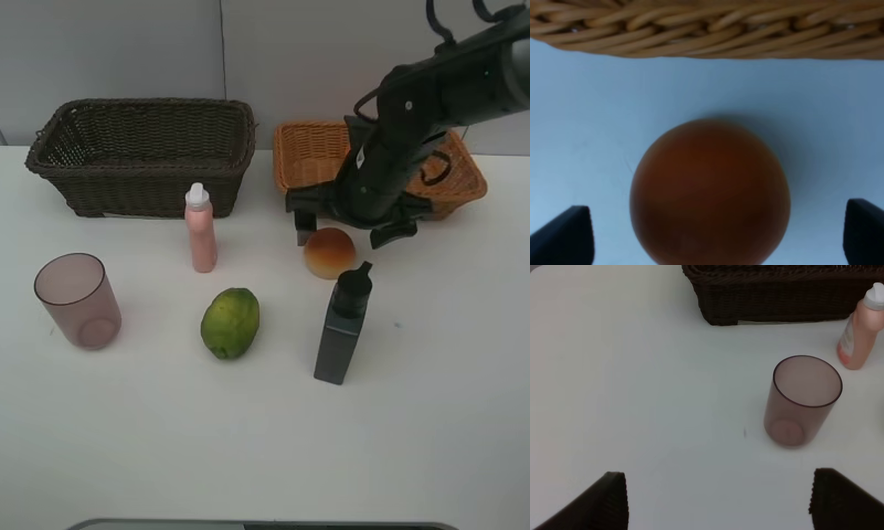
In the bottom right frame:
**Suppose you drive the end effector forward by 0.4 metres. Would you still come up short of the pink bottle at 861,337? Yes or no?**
no

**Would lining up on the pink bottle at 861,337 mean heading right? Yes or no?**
yes

